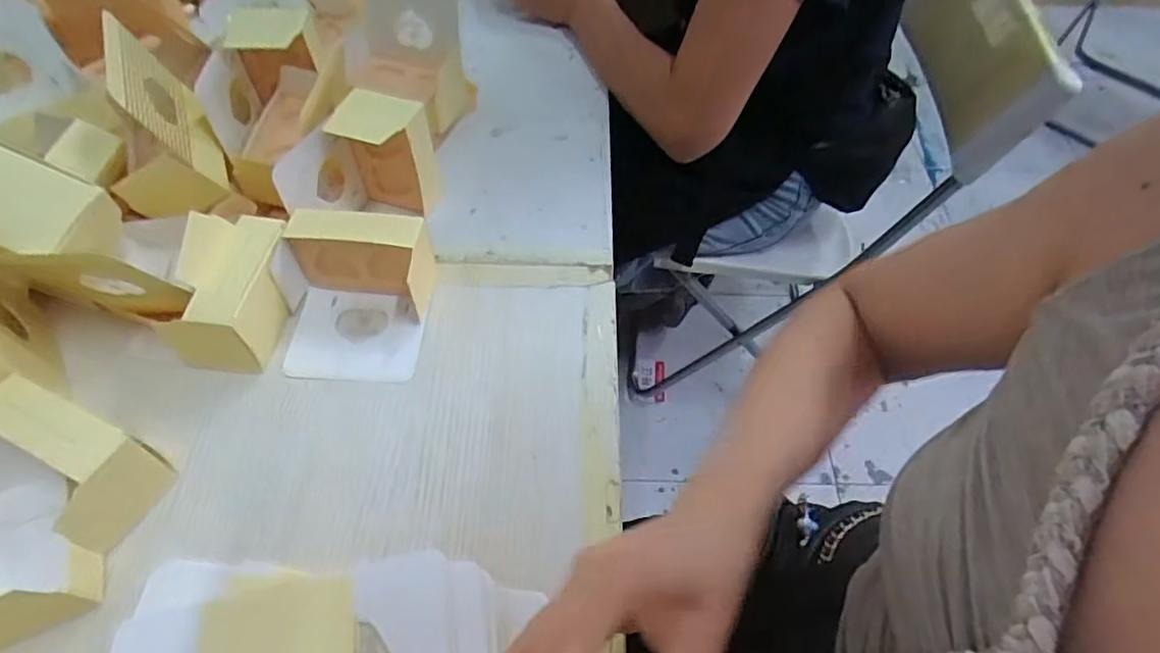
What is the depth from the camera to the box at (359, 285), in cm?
45.8
